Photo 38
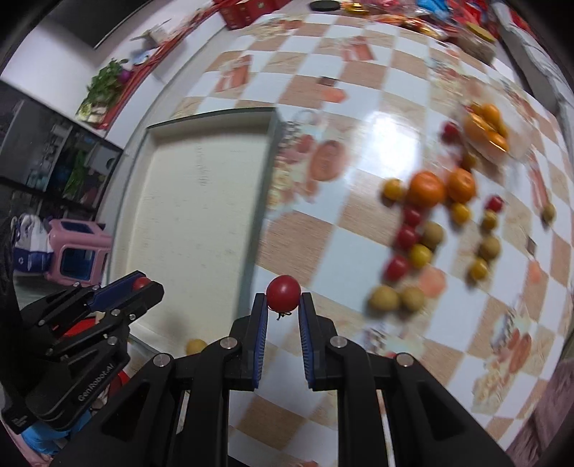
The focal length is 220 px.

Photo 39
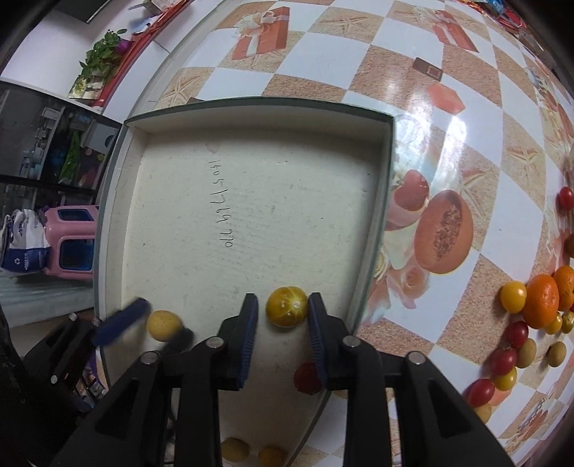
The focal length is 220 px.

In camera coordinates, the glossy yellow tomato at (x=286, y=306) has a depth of 4.6 in.
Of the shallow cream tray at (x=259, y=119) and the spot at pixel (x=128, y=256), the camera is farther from the spot at pixel (x=128, y=256).
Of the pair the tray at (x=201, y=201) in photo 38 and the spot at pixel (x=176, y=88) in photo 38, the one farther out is the spot at pixel (x=176, y=88) in photo 38.
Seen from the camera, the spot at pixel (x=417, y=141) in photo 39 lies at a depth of 4.4 in.
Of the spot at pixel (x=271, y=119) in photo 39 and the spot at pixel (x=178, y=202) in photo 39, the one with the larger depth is the spot at pixel (x=178, y=202) in photo 39.
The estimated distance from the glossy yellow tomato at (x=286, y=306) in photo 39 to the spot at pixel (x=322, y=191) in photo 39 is 2.7 in.
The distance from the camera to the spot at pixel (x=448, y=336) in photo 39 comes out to 4.1 in.
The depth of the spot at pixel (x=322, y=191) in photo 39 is 4.9 in.
